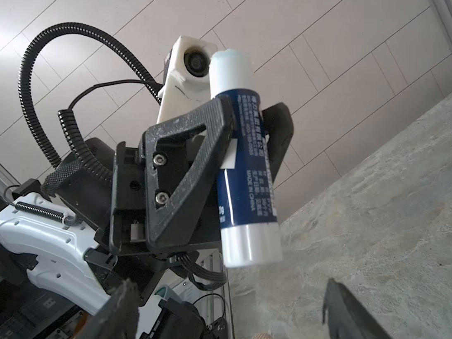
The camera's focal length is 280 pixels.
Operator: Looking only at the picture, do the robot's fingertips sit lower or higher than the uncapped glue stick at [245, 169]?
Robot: lower
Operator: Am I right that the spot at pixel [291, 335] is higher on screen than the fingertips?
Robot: no
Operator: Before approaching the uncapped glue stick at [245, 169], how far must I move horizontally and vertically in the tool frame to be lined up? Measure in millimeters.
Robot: right: 8 millimeters, up: 23 millimeters
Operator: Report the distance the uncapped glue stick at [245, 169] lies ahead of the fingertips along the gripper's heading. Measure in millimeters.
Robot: 40 millimeters
